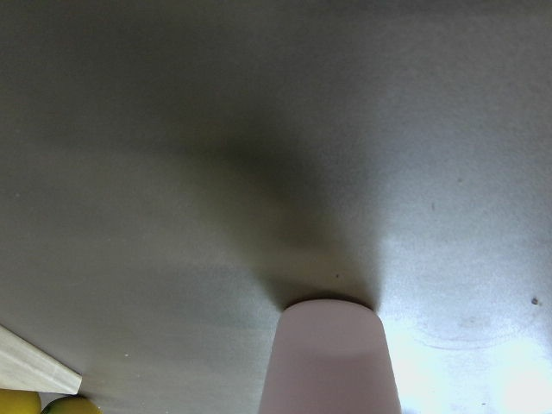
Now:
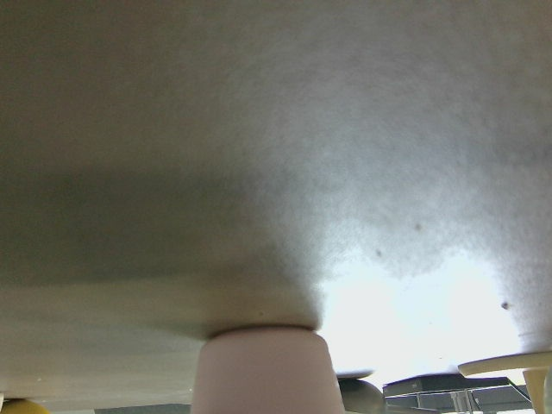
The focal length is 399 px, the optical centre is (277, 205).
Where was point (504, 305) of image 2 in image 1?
[534, 301]
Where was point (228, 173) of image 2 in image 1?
[359, 120]
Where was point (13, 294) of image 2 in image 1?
[190, 216]
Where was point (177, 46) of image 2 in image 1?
[361, 45]
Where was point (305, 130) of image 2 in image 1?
[404, 94]
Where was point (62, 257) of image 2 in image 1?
[242, 181]
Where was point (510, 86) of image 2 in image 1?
[504, 76]
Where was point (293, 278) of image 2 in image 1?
[372, 229]
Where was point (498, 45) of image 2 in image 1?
[496, 54]
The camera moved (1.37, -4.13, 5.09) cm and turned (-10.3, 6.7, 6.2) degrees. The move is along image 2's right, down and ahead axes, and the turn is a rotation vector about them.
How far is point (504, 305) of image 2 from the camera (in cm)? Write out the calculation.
Match in image 1: (534, 301)
Lens distortion: small
Without the rotation = (534, 301) rotated by (10.3, -6.7, -6.2) degrees = (472, 201)
Disparity in y = 201 - 305 = -104 px
Pixels from centre = 201 - 205 = -4 px
Depth = (focal length * move down - pixels from centre * move ahead) / disparity = (399 * (-4.13) - (-4) * 5.09) / (-104) = (-1647.87 - (-20.36)) / (-104) = -1627.51 / (-104) = 15.6 cm
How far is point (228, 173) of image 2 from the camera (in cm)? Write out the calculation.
Match in image 1: (359, 120)
Lens distortion: small
Without the rotation = (359, 120) rotated by (10.3, -6.7, -6.2) degrees = (301, 37)
Disparity in y = 37 - 173 = -136 px
Pixels from centre = 37 - 205 = -168 px
Depth = (focal length * move down - pixels from centre * move ahead) / disparity = (399 * (-4.13) - (-168) * 5.09) / (-136) = (-1647.87 - (-855.12)) / (-136) = -792.75 / (-136) = 5.8 cm
